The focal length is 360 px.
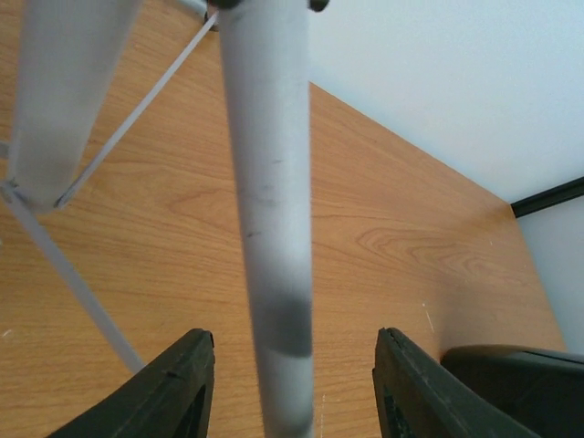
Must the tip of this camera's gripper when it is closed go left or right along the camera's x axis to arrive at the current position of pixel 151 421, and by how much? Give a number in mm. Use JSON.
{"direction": "left", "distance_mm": 23}

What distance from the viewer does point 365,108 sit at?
19.26 inches

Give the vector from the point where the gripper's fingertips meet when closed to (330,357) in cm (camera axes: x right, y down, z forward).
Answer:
(3.2, 7.4, 18.9)

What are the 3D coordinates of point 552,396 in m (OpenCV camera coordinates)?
(0.225, 0.151, 0.302)

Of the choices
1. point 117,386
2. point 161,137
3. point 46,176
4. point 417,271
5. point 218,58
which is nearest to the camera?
point 46,176

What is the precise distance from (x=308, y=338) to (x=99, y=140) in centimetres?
21.0

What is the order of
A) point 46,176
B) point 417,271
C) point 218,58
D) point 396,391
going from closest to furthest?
1. point 396,391
2. point 46,176
3. point 218,58
4. point 417,271

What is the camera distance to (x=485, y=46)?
41.2cm

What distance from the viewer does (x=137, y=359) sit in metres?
0.19

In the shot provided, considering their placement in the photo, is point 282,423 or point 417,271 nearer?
point 282,423

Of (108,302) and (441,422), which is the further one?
(108,302)

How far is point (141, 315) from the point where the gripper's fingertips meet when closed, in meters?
0.14

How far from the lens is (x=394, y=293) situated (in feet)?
1.23

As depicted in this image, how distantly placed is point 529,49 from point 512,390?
382 millimetres

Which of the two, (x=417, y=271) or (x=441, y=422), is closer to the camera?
(x=441, y=422)

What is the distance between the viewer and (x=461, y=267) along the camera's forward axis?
507 mm

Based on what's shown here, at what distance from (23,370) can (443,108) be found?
0.54 meters

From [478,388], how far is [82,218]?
37.6 cm

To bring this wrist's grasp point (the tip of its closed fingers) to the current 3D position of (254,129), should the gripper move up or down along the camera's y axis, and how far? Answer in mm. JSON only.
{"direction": "up", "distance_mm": 48}

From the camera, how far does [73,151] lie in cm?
10.8

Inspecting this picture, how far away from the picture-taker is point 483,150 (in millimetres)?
608

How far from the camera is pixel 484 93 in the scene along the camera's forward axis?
482 millimetres

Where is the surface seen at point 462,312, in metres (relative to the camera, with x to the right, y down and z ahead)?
(0.223, 0.119, 0.458)

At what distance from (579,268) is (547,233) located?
0.313 ft

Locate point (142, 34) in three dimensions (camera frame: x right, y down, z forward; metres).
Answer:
(-0.117, -0.149, 0.283)

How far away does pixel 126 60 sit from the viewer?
0.26 m

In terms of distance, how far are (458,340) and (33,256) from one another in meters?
0.43
